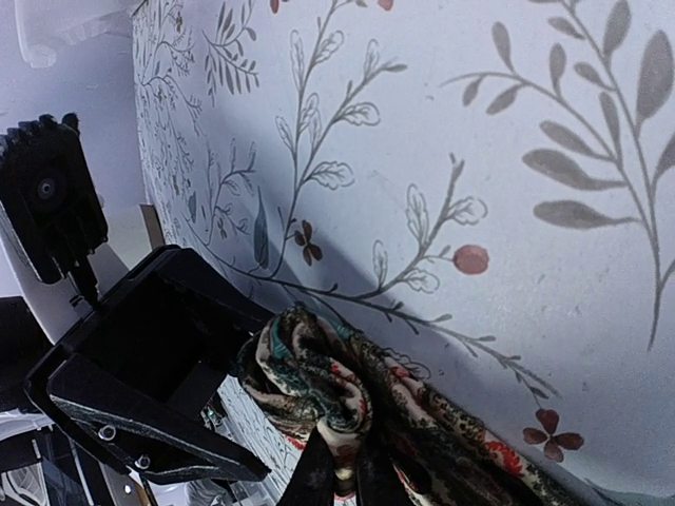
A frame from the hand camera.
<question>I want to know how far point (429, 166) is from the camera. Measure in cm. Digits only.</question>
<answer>6.4</answer>
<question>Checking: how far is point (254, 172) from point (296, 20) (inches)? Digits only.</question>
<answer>2.3</answer>
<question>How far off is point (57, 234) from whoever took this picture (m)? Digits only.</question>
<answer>0.098</answer>
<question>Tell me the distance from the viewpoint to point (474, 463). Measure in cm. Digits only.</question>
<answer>6.5</answer>
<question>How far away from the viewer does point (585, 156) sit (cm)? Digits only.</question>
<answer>4.0</answer>
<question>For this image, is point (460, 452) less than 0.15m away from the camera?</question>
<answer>Yes</answer>
